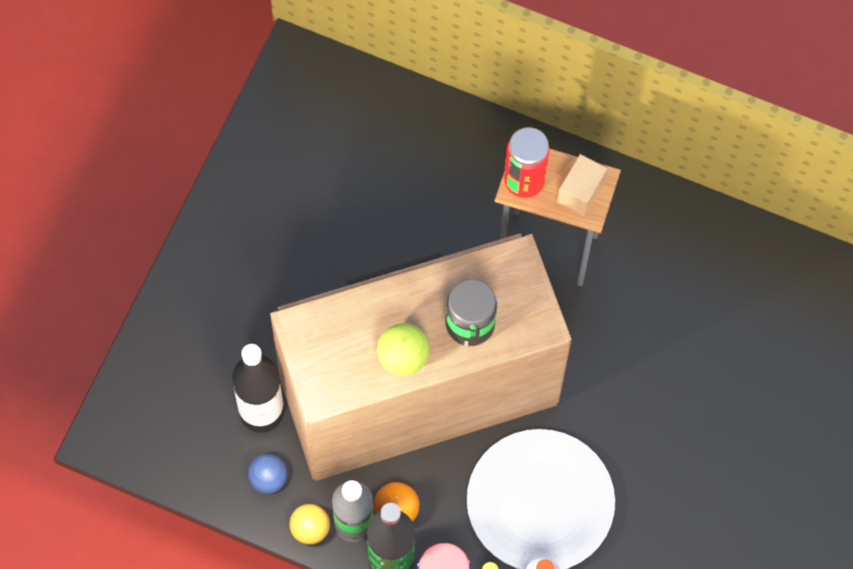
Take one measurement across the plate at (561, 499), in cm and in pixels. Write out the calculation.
True size ≈ 24.6 cm
Edge pixels: (467, 499), (614, 499)
Size in the image = 614 − 467 = 147 px
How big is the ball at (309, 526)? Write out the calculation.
True size ≈ 6.4 cm
Edge pixels: (309, 504), (309, 543)
Size in the image = 543 − 504 = 39 px
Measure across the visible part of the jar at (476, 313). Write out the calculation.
True size ≈ 7.7 cm
Edge pixels: (446, 310), (496, 315)
Size in the image = √((496 − 446)² + (315 − 310)²) = 50 px
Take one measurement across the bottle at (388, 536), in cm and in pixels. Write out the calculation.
True size ≈ 7.5 cm
Edge pixels: (367, 536), (414, 536)
Size in the image = 414 − 367 = 47 px
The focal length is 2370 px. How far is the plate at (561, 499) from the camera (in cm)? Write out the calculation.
Distance from the camera = focal length × true size ÷ size in the image = 2370 × 24.6 ÷ 147 = 396.6 cm
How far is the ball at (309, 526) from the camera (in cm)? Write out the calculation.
Distance from the camera = focal length × true size ÷ size in the image = 2370 × 6.4 ÷ 39 = 388.9 cm
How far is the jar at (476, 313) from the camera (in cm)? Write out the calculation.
Distance from the camera = focal length × true size ÷ size in the image = 2370 × 7.7 ÷ 50 = 365.0 cm
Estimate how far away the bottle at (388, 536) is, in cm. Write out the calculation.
Distance from the camera = focal length × true size ÷ size in the image = 2370 × 7.5 ÷ 47 = 378.2 cm
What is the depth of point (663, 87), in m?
3.923
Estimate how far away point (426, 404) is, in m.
3.801
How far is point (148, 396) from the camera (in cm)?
404.2
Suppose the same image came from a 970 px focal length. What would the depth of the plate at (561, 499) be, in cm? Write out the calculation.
Distance from the camera = focal length × true size ÷ size in the image = 970 × 24.6 ÷ 147 = 162.3 cm
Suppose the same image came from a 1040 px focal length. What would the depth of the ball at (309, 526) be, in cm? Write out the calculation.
Distance from the camera = focal length × true size ÷ size in the image = 1040 × 6.4 ÷ 39 = 170.7 cm
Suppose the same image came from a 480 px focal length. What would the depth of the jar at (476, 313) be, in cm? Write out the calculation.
Distance from the camera = focal length × true size ÷ size in the image = 480 × 7.7 ÷ 50 = 73.9 cm
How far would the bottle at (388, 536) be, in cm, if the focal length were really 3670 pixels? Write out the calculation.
Distance from the camera = focal length × true size ÷ size in the image = 3670 × 7.5 ÷ 47 = 585.6 cm
